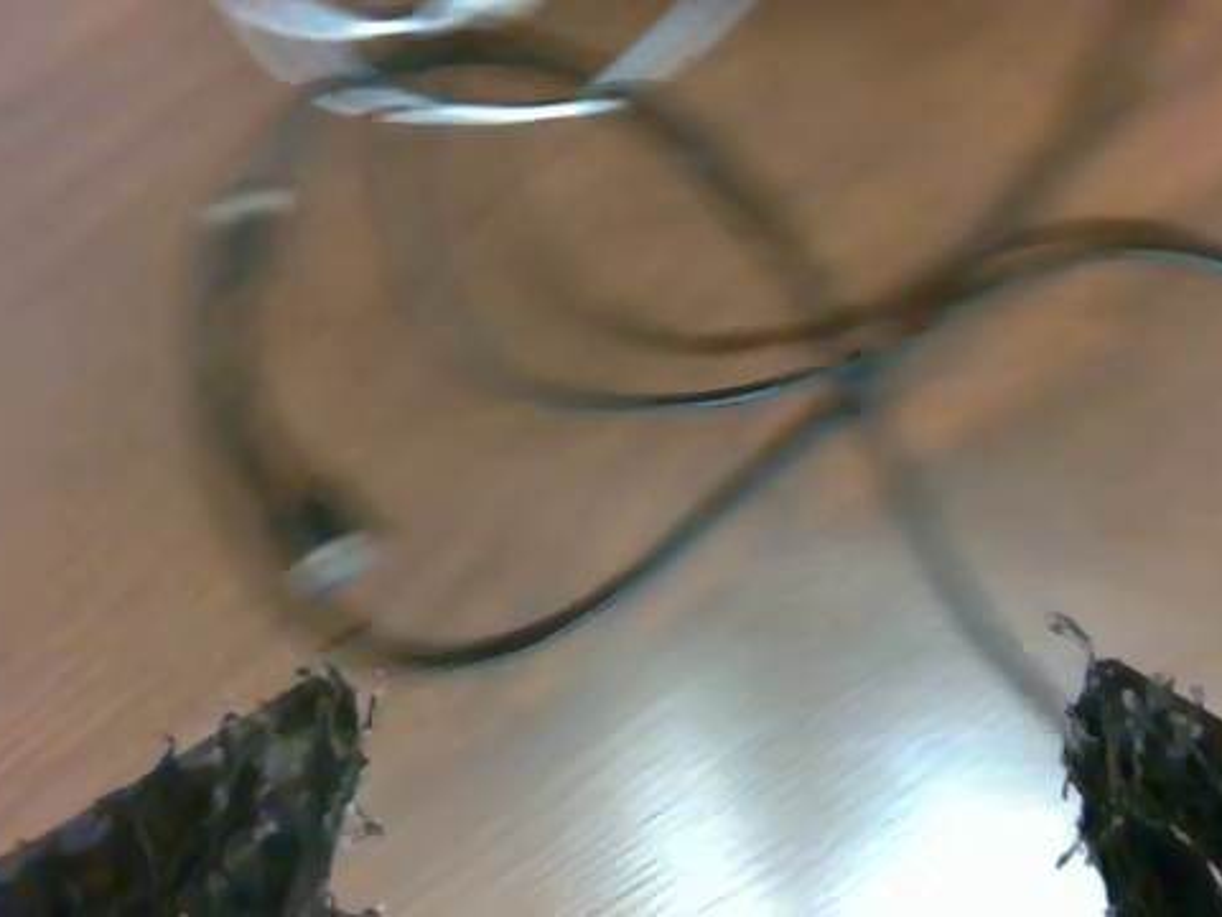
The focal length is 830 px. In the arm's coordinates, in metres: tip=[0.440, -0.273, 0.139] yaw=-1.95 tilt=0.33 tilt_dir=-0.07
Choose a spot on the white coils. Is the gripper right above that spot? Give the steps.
White coils: pixel (431, 110)
Spot straight below the gripper: (745, 520)
Offset right in the image ~ -0.090 m
Offset up in the image ~ 0.116 m
Image right, in the arm's axes = (cos(yaw), sin(yaw)) = (cos(-1.95), sin(-1.95)) = (-0.370, -0.929)
Image up, in the arm's axes = (-sin(yaw), cos(yaw)) = (0.929, -0.370)
Move = offset right * image right + offset up * image up = -0.090 * (-0.370, -0.929) + 0.116 * (0.929, -0.370) = (0.141, 0.041) m
Goal = tip + move = (0.440, -0.273) + (0.141, 0.041) = (0.581, -0.232) m
Length of the move = sqrt(0.141**2 + 0.041**2) = 0.147 m
Lined up (within 0.02 m)? 0.147 >= 0.02, so no
